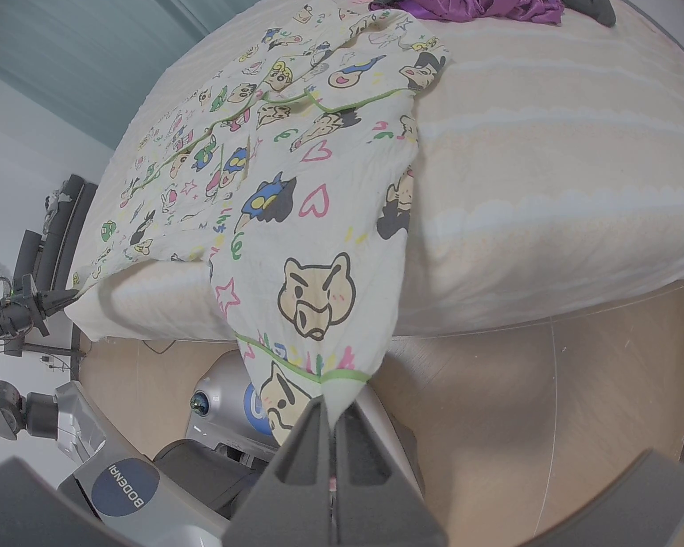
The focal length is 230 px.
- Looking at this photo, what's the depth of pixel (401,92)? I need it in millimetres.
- The camera is 148 millimetres from pixel (401,92).
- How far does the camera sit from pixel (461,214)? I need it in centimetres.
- Its depth is about 13.1 centimetres.
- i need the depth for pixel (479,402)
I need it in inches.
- Depth: 16.6 inches.
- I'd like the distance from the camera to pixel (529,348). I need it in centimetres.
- Close to 41.8 centimetres.
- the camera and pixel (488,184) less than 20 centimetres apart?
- Yes
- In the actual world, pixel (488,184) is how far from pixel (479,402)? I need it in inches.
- Approximately 19.5 inches.
